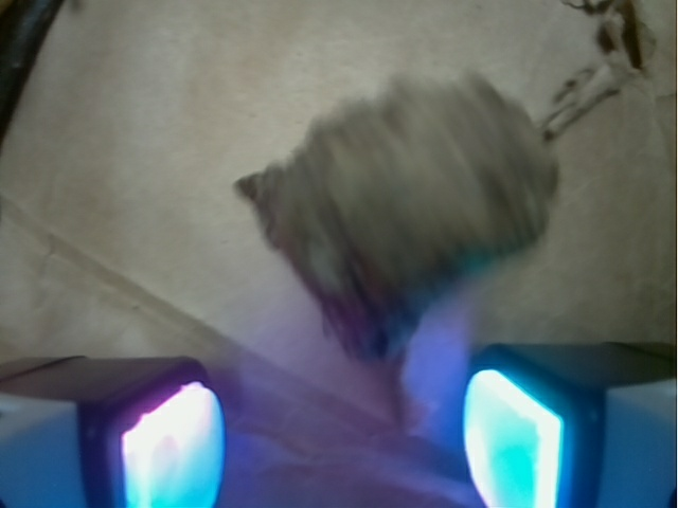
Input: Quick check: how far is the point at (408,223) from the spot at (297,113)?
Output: 2.9 centimetres
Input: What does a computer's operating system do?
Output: It manages the computer's hardware and lets other programs run on it.
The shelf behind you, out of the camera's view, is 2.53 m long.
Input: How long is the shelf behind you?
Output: 2.53 m
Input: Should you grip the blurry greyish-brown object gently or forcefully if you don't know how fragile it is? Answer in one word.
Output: Gently
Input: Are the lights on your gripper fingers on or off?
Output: They are on.
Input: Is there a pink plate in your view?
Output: No, there isn't.
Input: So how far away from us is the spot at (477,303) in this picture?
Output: 6.4 centimetres
